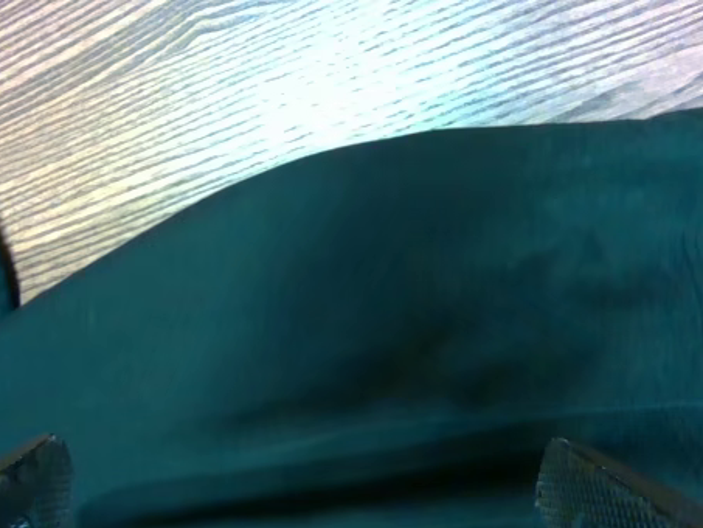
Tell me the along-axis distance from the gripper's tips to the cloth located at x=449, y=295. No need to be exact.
12 cm in the pointing direction.
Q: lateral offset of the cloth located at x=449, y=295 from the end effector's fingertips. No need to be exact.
6 cm to the right or so.
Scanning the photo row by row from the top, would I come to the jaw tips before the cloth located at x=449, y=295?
No.
